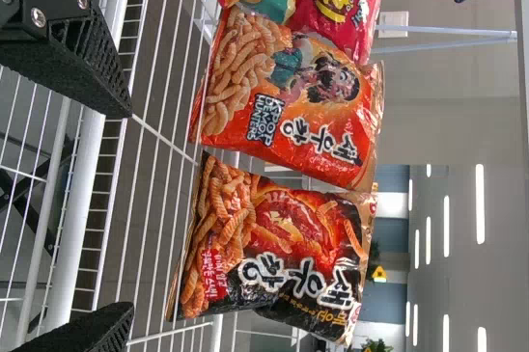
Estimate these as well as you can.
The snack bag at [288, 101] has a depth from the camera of 404 mm.
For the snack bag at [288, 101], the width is 198 mm.
